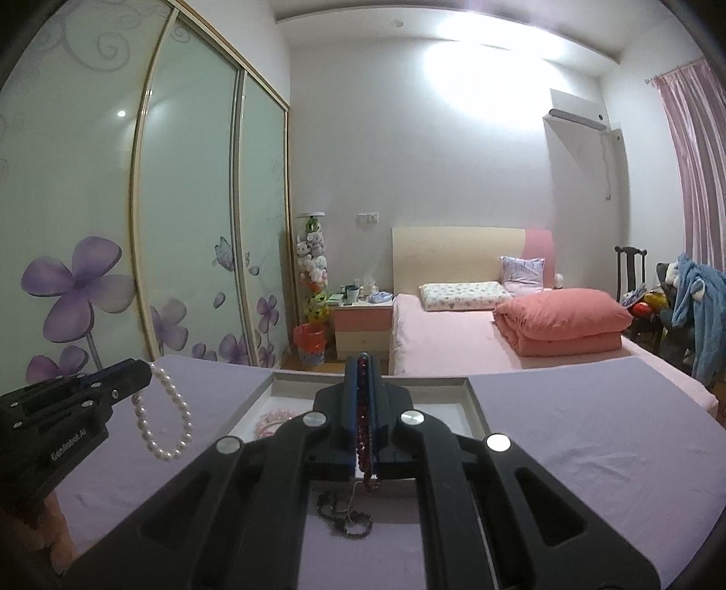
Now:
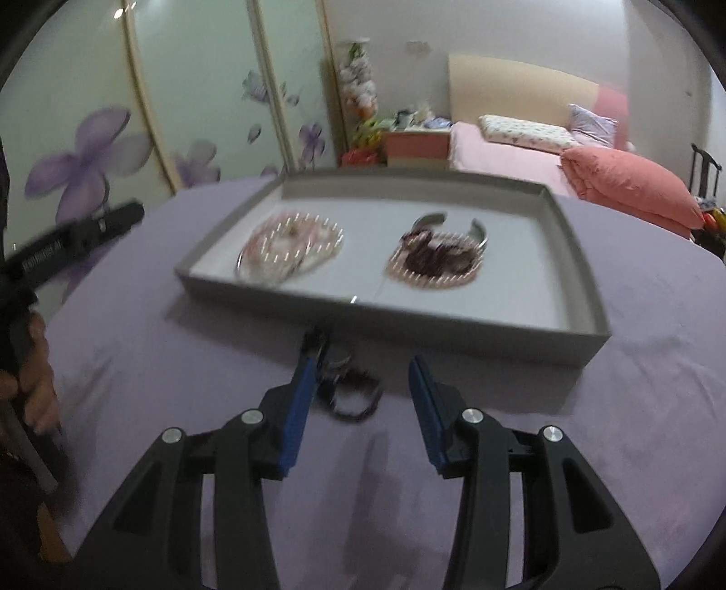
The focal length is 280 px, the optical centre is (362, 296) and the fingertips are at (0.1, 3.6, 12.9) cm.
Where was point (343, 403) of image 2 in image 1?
[350, 529]
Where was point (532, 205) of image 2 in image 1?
[457, 392]
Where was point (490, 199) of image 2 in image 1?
[427, 394]
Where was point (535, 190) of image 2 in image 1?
[459, 382]
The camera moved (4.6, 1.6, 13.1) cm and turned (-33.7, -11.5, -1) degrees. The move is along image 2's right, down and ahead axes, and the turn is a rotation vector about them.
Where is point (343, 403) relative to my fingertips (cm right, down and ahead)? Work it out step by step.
In image 1: (350, 529)
Lens distortion: too large to triangulate
Depth ≈ 14.4 cm
Right of the camera ≈ -1.0 cm
Down from the camera ≈ 5.8 cm
Offset = (right, down, depth) − fingertips = (-1.0, 5.8, 14.4) − (0.1, 3.6, 12.9) = (-1.1, 2.2, 1.5) cm
Between the fingers? no
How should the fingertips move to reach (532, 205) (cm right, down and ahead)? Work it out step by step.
In image 1: (457, 392)
Lens distortion: too large to triangulate
Depth ≈ 24.8 cm
Right of the camera ≈ 18.3 cm
Down from the camera ≈ -9.7 cm
Offset = (right, down, depth) − fingertips = (18.3, -9.7, 24.8) − (0.1, 3.6, 12.9) = (18.2, -13.3, 11.9) cm
Between the fingers? no
